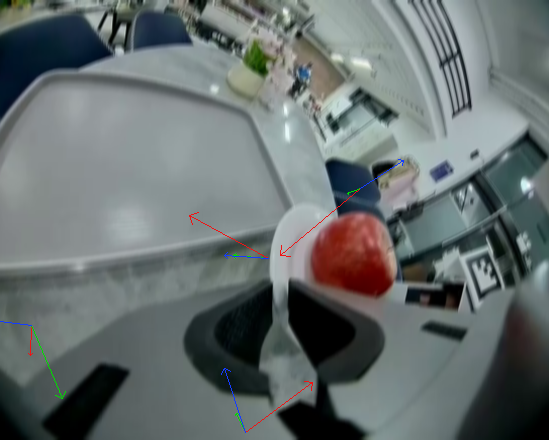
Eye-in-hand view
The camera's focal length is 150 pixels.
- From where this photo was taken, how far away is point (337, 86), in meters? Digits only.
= 4.55
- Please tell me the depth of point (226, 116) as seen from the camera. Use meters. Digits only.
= 0.25
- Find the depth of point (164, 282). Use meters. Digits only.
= 0.12
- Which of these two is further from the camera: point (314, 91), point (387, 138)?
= point (314, 91)
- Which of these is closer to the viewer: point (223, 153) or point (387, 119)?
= point (223, 153)
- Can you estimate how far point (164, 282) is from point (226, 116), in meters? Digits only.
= 0.28
